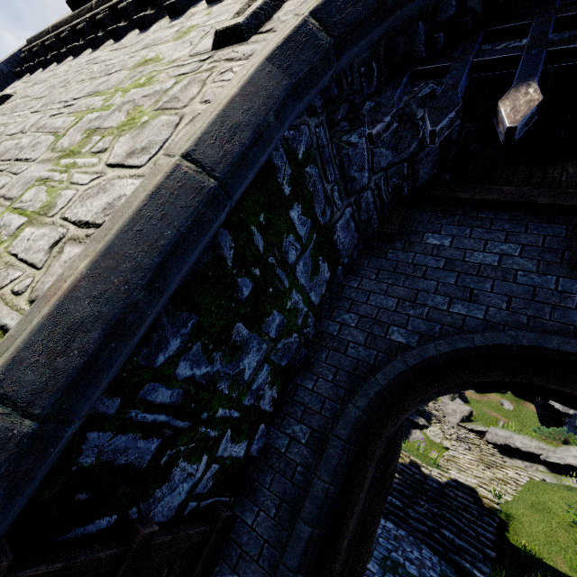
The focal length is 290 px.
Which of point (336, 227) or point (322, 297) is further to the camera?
point (322, 297)

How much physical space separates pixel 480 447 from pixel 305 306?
2200 centimetres

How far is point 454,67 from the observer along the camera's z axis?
2502 millimetres

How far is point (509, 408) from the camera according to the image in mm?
24672

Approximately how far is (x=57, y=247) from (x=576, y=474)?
77.0 ft

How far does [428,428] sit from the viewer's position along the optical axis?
64.3ft

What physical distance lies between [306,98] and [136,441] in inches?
102

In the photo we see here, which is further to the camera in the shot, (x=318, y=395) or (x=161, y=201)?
(x=318, y=395)

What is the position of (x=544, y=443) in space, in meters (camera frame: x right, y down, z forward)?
(15.05, 9.10, 16.98)

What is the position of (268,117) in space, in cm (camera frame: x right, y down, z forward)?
(-13, -107, 180)

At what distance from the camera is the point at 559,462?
1552 centimetres

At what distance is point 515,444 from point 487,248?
2093 centimetres

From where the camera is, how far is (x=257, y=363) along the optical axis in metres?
2.80

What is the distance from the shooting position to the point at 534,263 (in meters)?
3.30

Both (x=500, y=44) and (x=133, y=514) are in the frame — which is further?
(x=500, y=44)

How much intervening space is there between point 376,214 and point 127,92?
3.59 metres

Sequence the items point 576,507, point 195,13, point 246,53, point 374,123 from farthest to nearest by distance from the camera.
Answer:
point 576,507, point 195,13, point 246,53, point 374,123

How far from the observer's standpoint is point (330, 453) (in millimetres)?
2801

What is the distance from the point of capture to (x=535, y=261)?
331 cm

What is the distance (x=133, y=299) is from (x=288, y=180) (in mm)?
1682

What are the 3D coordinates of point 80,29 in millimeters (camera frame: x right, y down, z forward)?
(-5169, -6447, 7176)

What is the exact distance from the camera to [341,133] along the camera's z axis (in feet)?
10.5

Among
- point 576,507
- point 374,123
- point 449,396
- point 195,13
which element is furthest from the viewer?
point 449,396
